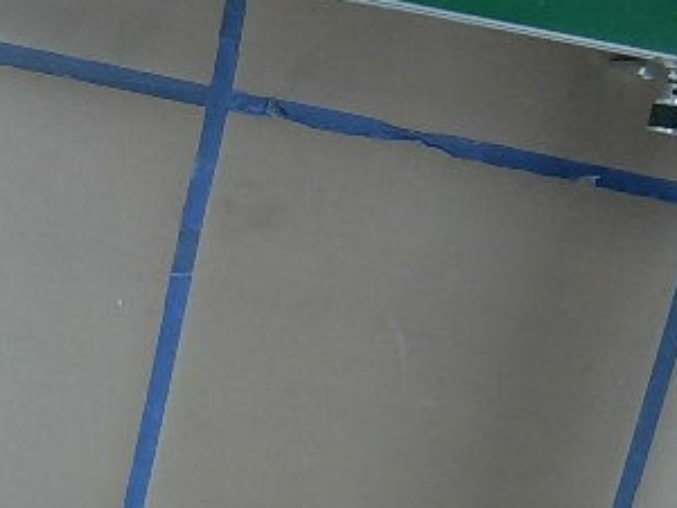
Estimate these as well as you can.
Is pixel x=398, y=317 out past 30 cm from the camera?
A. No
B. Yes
B.
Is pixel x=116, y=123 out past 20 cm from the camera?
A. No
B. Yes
B.
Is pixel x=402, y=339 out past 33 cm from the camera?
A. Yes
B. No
A.
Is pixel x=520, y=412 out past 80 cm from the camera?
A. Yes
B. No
B.
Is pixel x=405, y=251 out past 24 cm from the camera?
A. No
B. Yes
B.
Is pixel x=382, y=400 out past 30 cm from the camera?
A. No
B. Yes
B.
